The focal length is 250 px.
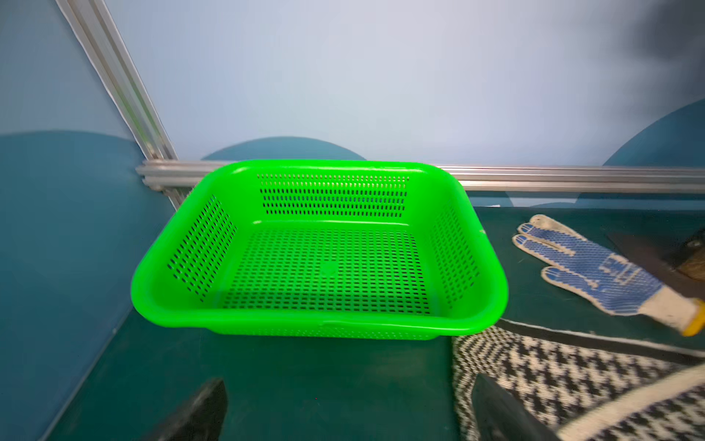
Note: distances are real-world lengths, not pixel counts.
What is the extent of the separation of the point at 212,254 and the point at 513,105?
478mm

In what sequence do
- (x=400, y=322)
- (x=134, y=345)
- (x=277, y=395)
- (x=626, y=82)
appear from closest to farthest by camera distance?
1. (x=400, y=322)
2. (x=277, y=395)
3. (x=134, y=345)
4. (x=626, y=82)

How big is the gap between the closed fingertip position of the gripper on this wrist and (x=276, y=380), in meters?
0.21

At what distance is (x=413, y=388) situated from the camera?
25.9 centimetres

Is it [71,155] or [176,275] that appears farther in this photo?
[71,155]

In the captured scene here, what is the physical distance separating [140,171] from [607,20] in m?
0.66

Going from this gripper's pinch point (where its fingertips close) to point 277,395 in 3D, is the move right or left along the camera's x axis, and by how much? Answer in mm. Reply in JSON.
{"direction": "left", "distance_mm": 74}

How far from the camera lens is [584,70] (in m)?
0.34

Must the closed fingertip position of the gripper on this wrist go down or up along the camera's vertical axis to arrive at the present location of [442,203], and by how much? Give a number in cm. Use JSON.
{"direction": "up", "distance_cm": 9.2}

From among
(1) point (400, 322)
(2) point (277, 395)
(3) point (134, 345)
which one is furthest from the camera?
(3) point (134, 345)

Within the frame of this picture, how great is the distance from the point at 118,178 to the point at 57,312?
177 mm

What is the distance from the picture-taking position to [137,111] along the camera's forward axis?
36.5 cm

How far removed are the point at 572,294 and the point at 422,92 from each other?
0.34 m

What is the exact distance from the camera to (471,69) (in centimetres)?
34.2

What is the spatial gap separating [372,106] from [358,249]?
8.24 inches

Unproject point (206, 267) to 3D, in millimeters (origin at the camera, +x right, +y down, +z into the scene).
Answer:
(-181, 39, 314)

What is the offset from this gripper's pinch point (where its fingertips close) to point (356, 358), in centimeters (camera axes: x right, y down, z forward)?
(0.9, 8.0, 18.3)

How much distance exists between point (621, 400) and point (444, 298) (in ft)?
0.63

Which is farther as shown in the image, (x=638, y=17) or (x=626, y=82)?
(x=626, y=82)

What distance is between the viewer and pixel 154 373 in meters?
0.27

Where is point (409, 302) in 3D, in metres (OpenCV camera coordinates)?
(0.078, 0.081, 0.315)

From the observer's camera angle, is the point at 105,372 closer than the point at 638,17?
Yes

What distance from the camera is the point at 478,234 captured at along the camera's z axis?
267 mm

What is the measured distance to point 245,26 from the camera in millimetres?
326

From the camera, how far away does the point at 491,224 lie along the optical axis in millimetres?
427

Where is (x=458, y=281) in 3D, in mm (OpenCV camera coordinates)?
(126, 49, 280)

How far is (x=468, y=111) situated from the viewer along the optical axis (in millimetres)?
379
